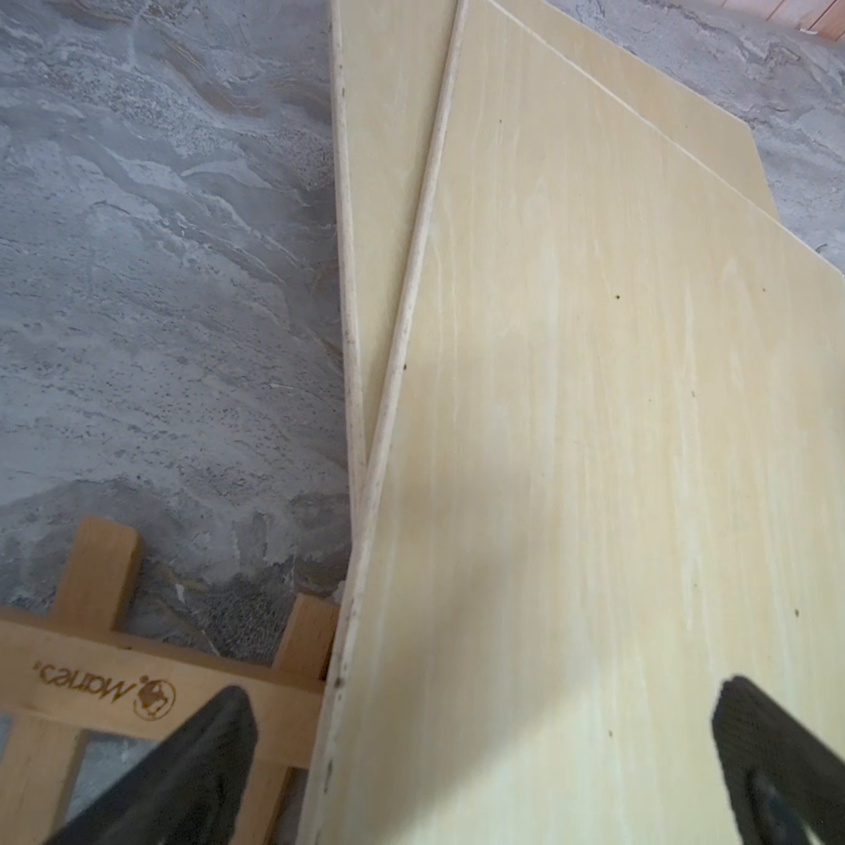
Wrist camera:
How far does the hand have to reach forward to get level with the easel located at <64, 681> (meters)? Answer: 0.031 meters more.
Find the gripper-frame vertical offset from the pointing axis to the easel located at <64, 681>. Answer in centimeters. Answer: You'd move 3.5 centimeters down.
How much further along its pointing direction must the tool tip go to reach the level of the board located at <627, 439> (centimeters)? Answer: Approx. 8.9 centimeters.
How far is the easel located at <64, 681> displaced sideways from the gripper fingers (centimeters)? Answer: Approximately 12.4 centimeters to the left.
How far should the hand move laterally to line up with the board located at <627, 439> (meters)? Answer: That's 0.051 meters to the right.
